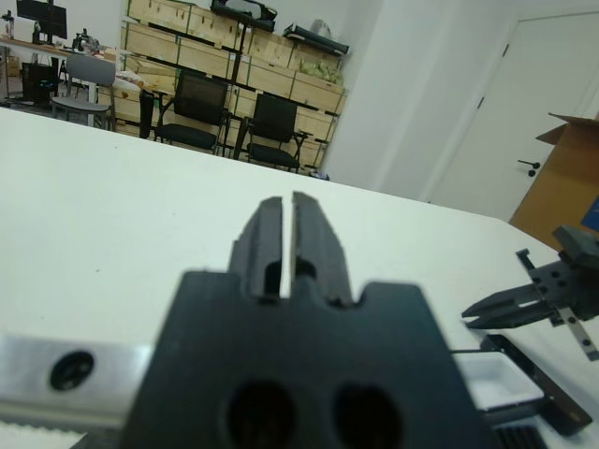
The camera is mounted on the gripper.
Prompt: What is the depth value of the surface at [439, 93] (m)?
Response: roughly 2.923 metres

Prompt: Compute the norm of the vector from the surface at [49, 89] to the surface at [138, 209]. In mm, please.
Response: roughly 4361 millimetres

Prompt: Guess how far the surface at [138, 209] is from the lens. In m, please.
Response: roughly 0.345 metres

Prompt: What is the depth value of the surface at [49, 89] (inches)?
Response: roughly 130.5 inches

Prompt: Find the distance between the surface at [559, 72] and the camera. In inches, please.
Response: roughly 83.3 inches

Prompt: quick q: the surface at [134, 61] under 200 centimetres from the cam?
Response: no

